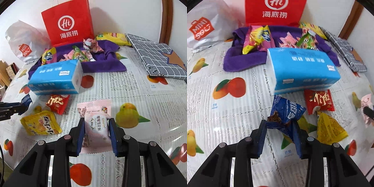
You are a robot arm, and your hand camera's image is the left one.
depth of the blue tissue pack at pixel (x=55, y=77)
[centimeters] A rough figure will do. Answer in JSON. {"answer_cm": 20}
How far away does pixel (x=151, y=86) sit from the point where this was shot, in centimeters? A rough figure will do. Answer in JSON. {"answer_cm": 21}
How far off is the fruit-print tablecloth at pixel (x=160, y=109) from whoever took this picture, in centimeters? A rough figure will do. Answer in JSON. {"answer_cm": 17}
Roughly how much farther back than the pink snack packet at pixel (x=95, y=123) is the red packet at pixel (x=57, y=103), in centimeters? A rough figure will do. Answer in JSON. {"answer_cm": 9}
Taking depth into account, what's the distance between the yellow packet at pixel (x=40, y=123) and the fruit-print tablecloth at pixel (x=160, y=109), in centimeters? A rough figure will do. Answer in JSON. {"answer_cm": 27}
